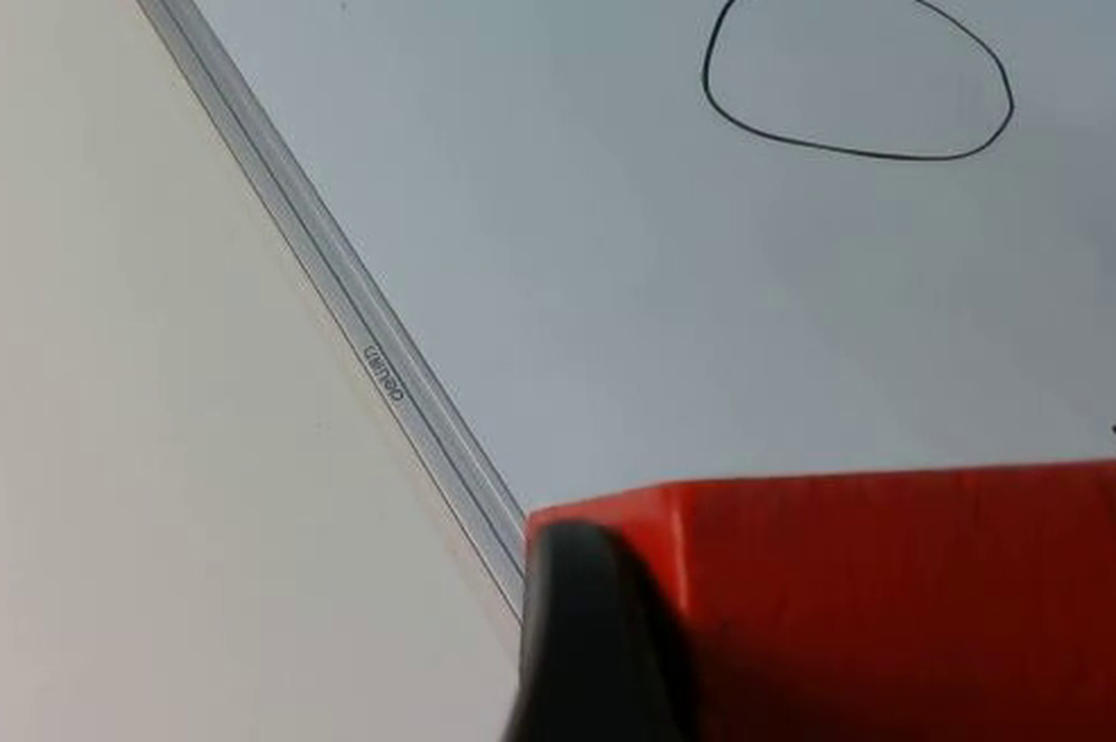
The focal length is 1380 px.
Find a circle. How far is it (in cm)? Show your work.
Position in the image: (859, 64)
Opposite edges: (708, 37), (1010, 87)
Apparent size = √((1010 - 708)² + (87 - 37)²) = 306 px
Real size ≈ 10.7 cm
Distance from the camera = focal length × real size / apparent size = 1380 × 10.7 / 306 = 48.3 cm
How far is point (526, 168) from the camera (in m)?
0.49
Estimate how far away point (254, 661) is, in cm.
39.6
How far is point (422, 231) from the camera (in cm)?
47.5
